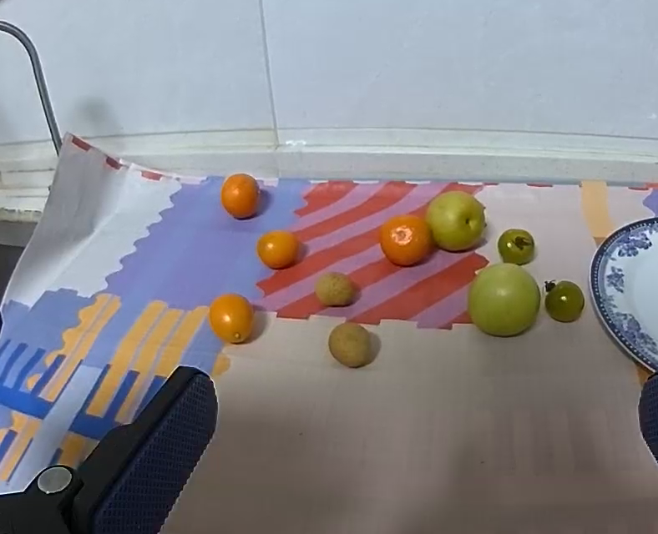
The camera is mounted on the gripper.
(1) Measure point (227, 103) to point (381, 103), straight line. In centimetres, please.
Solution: roughly 16 centimetres
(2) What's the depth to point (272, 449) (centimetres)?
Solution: roughly 29 centimetres
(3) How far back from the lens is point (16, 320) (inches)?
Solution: roughly 16 inches
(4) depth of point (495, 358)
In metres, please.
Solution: roughly 0.32 metres
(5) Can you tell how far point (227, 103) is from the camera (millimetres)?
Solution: roughly 513 millimetres
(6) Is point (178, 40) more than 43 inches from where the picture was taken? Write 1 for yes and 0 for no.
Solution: 0
